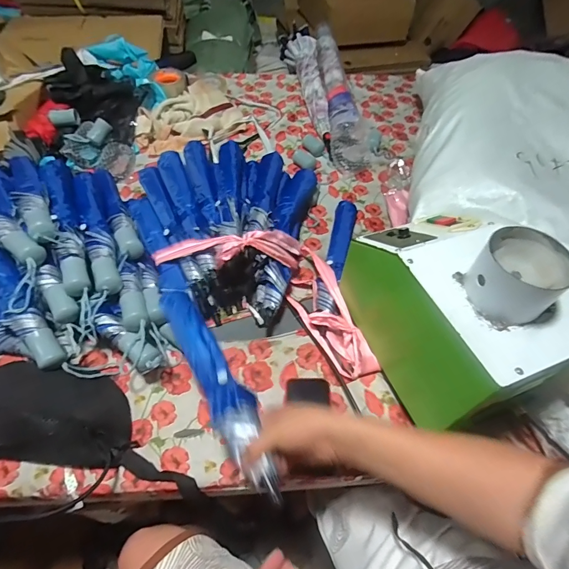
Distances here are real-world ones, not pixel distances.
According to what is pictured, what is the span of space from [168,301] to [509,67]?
0.86 m

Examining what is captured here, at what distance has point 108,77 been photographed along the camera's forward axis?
1018 millimetres

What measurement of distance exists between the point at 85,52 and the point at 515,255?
3.807ft

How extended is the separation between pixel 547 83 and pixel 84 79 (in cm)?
107.0

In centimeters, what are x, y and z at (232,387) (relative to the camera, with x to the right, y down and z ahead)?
(-6.6, 12.9, 46.0)

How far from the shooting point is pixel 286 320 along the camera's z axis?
0.67 meters

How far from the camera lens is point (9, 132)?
0.84 metres

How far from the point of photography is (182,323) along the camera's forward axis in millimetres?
534

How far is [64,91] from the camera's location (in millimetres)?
926

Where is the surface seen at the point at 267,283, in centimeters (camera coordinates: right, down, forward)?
(-3.1, -0.2, 66.2)

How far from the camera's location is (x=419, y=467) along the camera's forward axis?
1.243 ft

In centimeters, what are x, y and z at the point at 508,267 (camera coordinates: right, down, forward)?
(25.4, -2.0, 41.6)

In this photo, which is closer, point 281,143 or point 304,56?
point 281,143

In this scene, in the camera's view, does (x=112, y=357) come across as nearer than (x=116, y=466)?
No

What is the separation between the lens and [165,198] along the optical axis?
27.52 inches

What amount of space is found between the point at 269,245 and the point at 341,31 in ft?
4.91

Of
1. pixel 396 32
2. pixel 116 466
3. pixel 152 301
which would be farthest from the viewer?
pixel 396 32

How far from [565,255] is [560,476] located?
0.720 feet

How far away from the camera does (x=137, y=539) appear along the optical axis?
510mm

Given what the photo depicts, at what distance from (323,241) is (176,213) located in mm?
306

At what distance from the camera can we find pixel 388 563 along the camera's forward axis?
0.48m

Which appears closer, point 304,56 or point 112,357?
point 112,357

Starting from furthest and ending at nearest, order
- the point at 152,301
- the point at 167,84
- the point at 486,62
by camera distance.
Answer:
the point at 167,84, the point at 486,62, the point at 152,301
